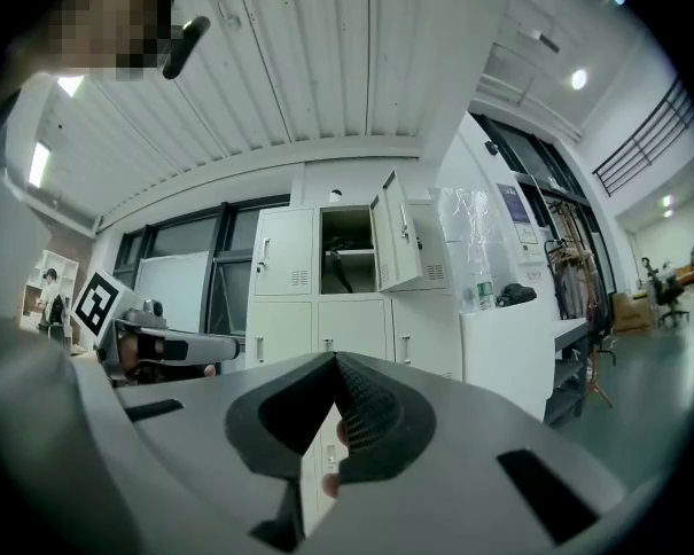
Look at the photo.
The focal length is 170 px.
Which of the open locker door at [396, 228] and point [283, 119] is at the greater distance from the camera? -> Point [283, 119].
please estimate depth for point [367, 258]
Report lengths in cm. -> 87 centimetres.
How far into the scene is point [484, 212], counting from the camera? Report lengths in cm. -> 82 centimetres.
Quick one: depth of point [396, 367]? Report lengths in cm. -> 9 centimetres.
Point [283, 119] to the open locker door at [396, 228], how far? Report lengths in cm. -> 150 centimetres.
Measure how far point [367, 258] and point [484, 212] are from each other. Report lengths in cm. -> 74 centimetres.
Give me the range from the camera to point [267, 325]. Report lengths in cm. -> 68 centimetres.
